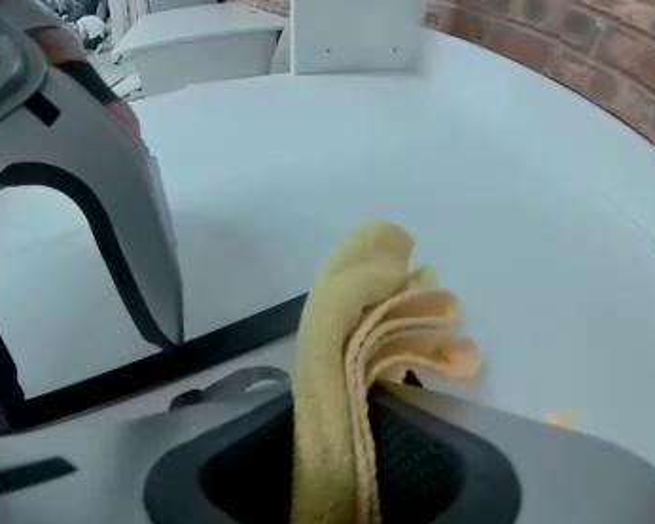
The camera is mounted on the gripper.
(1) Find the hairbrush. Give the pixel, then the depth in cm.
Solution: Not in view
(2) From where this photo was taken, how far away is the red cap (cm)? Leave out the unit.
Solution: No red cap visible
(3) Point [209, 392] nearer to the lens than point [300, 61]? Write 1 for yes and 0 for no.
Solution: 1
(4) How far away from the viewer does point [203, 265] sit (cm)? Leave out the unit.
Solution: 16.0
